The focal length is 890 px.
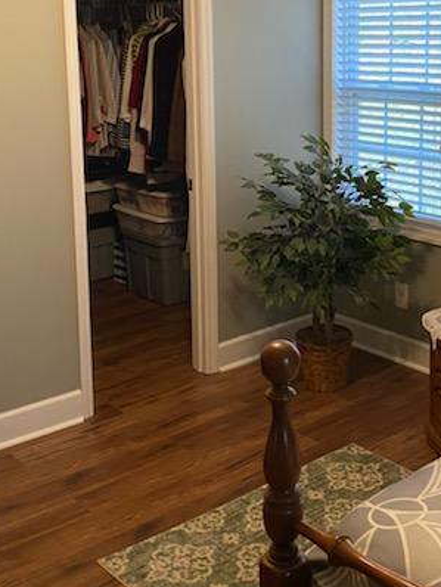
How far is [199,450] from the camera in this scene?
3.71 meters

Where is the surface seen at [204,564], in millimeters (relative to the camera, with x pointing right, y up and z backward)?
(-45, -850, -2967)

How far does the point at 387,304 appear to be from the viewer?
4.49m

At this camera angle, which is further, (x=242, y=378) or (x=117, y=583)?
(x=242, y=378)

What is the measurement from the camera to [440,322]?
133 inches

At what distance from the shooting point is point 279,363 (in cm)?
184

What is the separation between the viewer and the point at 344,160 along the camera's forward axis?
454 cm

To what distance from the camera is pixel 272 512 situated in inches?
75.3

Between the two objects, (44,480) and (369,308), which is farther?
(369,308)

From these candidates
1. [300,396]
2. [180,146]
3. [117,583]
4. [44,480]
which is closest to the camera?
[117,583]

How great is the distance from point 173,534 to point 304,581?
4.13 ft

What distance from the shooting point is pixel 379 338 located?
15.0ft

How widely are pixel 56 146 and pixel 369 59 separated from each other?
1.63 metres

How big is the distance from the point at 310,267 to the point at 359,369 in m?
0.73

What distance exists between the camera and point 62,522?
10.7 ft

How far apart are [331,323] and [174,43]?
1827mm

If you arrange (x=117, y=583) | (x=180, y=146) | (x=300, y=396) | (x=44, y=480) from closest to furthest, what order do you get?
(x=117, y=583) < (x=44, y=480) < (x=300, y=396) < (x=180, y=146)

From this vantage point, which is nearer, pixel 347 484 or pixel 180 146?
pixel 347 484

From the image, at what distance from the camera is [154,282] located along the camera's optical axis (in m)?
5.50

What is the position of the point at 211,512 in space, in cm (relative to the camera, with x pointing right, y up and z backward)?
(-3, -76, -325)

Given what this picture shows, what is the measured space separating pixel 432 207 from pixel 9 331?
6.48ft

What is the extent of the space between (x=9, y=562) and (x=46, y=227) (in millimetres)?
1304

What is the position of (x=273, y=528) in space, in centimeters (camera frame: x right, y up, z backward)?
(11, -48, -192)
